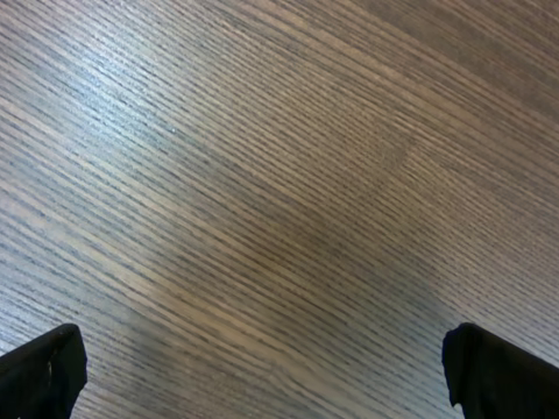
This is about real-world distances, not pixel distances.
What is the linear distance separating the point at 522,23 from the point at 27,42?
7.05 inches

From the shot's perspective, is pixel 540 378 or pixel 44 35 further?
pixel 44 35

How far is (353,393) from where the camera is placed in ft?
0.455

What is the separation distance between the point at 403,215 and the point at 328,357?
0.059m

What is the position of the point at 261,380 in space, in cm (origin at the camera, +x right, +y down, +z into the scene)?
(-0.7, 6.1, 13.4)

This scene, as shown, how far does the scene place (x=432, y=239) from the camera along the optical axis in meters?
0.141

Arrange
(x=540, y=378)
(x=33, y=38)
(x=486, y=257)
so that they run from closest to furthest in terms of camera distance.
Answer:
(x=540, y=378) < (x=33, y=38) < (x=486, y=257)

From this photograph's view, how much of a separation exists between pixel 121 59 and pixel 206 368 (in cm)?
11.1

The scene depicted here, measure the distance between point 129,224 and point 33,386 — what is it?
0.205 feet

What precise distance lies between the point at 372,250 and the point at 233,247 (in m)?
0.050

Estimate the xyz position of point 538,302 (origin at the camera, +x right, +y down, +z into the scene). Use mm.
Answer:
(101, 36, 147)

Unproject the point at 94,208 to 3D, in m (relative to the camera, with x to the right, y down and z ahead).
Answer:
(-0.063, 0.000, 0.127)

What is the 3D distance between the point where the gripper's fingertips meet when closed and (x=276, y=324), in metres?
0.040

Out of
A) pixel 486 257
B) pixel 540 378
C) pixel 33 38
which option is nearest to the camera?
pixel 540 378

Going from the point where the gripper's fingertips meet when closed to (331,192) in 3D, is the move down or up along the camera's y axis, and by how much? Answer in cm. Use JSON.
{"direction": "up", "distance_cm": 4.0}

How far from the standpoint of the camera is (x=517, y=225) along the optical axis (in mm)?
146

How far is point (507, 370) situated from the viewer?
0.075m

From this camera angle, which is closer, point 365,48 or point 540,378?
point 540,378

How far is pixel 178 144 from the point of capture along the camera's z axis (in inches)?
5.12

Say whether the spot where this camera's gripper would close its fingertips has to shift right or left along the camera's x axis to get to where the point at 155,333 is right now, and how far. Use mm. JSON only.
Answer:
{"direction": "left", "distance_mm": 40}

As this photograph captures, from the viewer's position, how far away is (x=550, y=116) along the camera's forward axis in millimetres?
147

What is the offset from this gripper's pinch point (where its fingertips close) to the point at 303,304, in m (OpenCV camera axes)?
(0.011, 0.000, 0.041)

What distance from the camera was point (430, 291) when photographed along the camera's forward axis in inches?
5.57

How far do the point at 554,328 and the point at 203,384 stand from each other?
0.136 meters

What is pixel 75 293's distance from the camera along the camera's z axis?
12.6 centimetres

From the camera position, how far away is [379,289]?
0.139 metres
